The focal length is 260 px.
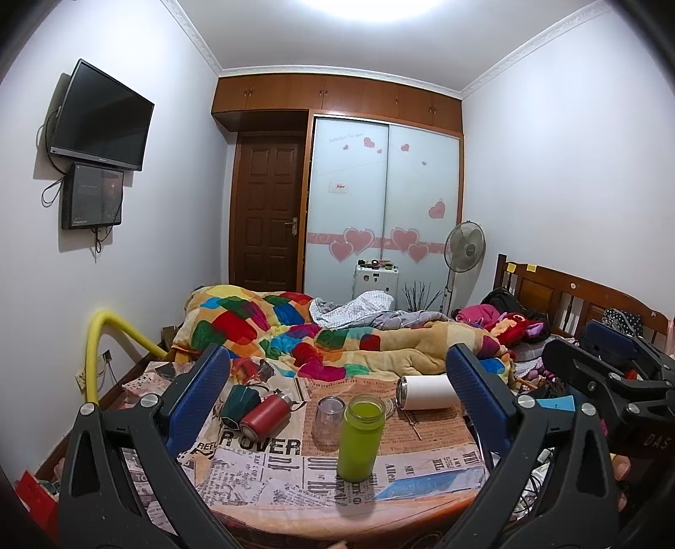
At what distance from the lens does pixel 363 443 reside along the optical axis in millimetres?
313

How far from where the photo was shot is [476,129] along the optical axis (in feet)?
6.370

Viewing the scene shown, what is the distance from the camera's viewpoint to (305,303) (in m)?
1.349

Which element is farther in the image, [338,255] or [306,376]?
[338,255]

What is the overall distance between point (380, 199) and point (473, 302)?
1274mm

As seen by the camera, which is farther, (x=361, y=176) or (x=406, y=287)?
(x=406, y=287)

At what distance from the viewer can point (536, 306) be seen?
4.064 feet

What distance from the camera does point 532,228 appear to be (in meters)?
1.348

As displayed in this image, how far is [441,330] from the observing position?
91.3 cm

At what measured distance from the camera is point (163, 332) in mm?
1596

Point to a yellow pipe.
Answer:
[92, 352]

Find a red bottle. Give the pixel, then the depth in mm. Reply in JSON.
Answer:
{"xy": [264, 414], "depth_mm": 443}

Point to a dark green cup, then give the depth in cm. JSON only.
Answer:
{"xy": [241, 401], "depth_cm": 46.0}

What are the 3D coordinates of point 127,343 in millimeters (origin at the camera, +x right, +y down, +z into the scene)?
(-1283, 433, 1144)

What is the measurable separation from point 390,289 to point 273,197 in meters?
1.712

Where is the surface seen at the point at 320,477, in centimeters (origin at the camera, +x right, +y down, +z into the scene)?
(-3.1, 36.1, 35.2)

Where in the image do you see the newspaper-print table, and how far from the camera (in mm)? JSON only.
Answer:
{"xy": [270, 482], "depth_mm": 329}

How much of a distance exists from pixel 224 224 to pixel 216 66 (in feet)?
6.053

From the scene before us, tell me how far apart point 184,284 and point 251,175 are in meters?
1.502

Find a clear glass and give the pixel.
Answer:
(327, 425)

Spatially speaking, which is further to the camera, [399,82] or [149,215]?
[399,82]

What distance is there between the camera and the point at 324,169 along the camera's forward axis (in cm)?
225.7

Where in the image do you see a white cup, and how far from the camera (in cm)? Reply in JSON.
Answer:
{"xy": [428, 393], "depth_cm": 50.7}
